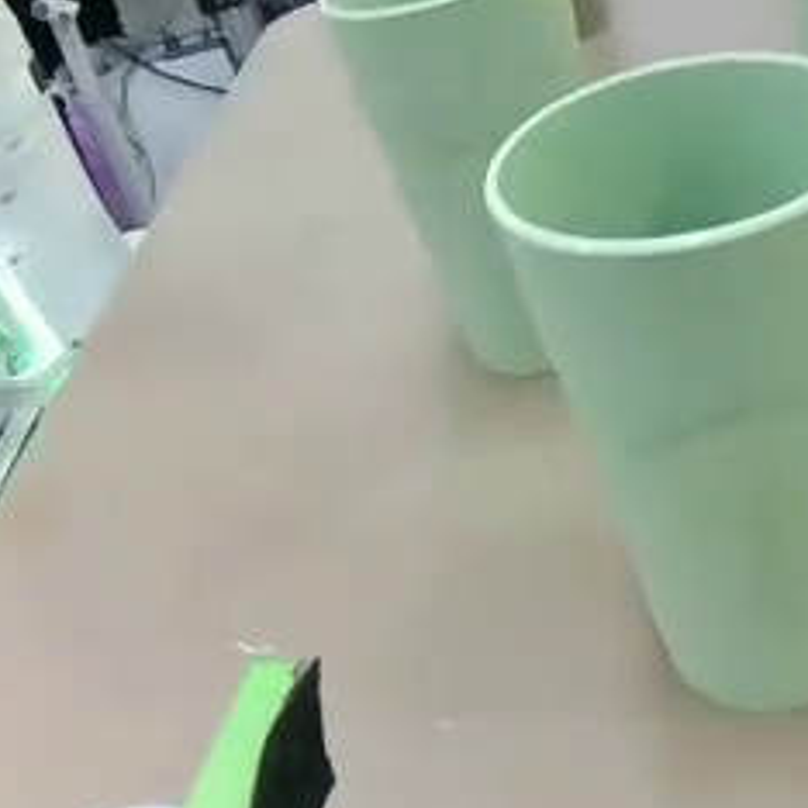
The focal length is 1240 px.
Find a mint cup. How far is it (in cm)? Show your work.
Location: (713, 167)
Endpoints: (682, 64), (704, 692)
Span in the image = sqrt((704 - 682)^2 + (692 - 64)^2) = 628 px
Physical span ≈ 16.8 cm
Distance = focal length * physical span / span in the image = 1240 * 16.8 / 628 = 33.2 cm
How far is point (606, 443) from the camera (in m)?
0.285
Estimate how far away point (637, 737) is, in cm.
33.5
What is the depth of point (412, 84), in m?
0.411
